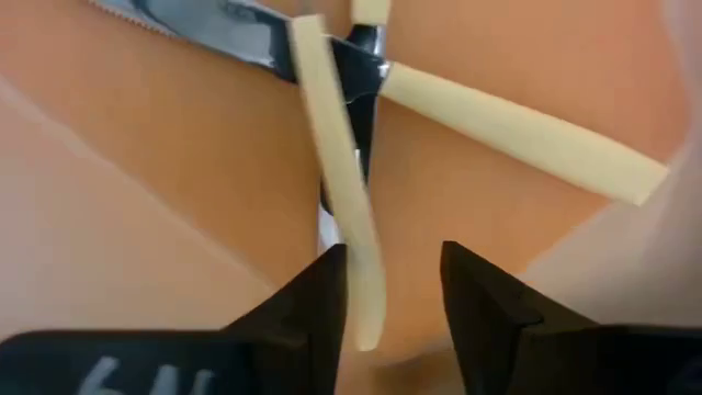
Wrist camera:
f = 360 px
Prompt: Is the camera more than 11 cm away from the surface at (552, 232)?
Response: yes

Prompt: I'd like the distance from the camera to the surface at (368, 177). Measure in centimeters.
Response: The camera is 12.4 cm from the surface at (368, 177).

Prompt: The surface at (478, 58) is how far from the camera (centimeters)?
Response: Close to 12.0 cm.

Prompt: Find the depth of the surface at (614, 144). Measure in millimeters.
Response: It's 134 mm away.

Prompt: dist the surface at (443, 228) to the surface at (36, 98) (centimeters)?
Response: 14.3 cm or so.

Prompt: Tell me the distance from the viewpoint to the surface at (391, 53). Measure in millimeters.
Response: Estimated at 110 mm.

